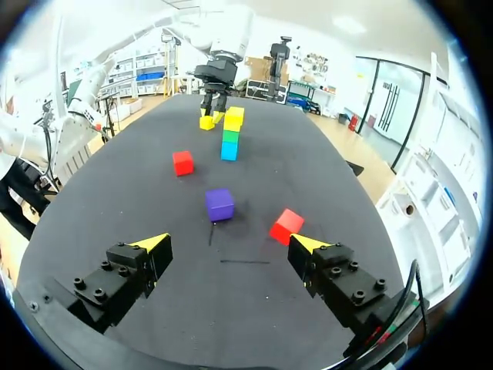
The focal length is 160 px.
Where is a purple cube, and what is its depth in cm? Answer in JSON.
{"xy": [219, 204], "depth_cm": 19.6}
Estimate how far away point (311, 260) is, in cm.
7.1
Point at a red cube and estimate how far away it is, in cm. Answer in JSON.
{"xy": [286, 226], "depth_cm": 17.9}
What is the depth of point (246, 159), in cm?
32.8
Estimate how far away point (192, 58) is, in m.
3.14
